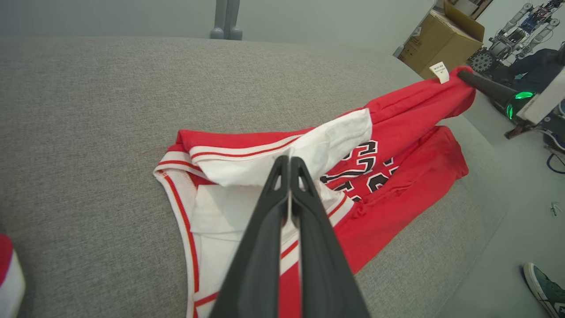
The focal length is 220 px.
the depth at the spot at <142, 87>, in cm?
21.4
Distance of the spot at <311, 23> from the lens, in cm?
68.3
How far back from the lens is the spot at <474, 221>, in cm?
29.2
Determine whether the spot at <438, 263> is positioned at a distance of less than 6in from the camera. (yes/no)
no
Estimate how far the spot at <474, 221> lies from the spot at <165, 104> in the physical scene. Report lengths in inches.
16.5
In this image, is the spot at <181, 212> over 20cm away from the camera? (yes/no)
no
